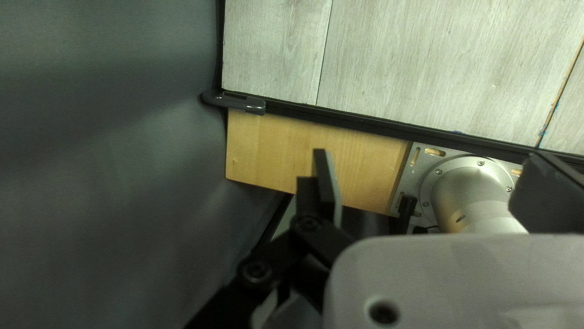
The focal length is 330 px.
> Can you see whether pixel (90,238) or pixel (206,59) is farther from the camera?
pixel (206,59)
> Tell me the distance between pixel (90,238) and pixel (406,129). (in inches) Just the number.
16.5
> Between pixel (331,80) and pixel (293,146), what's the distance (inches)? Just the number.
4.8
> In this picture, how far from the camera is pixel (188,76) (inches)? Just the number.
18.1
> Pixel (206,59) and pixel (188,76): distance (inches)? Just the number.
2.0
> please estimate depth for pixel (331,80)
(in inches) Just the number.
19.1
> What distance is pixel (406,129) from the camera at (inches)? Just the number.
18.5
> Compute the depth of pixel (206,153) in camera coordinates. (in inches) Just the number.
20.7
